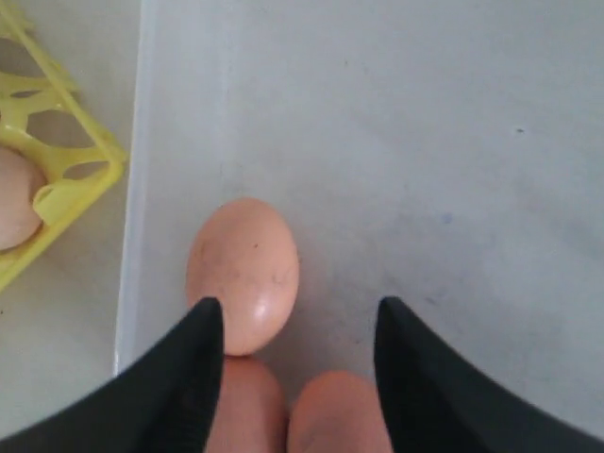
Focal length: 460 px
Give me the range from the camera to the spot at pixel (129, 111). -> about 0.237 m
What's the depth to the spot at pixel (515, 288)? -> about 0.182 m
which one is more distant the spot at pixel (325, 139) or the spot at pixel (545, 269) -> the spot at pixel (325, 139)
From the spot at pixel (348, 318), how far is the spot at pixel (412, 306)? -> about 0.027 m
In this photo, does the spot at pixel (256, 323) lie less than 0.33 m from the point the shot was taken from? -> yep
